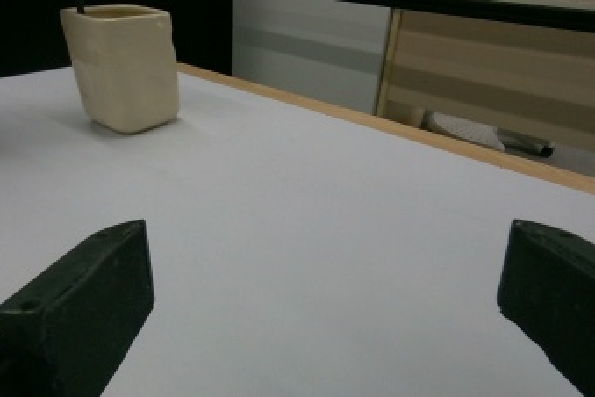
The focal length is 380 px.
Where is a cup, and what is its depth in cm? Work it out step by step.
Location: (118, 36)
Edges: (76, 73), (174, 61)
Apparent size = √((174 - 76)² + (73 - 61)²) = 99 px
Actual size ≈ 9.3 cm
Distance from the camera = focal length · actual size / apparent size = 380 · 9.3 / 99 = 35.7 cm
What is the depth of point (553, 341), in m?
0.077
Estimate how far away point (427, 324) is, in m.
0.203
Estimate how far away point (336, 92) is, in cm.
157.6
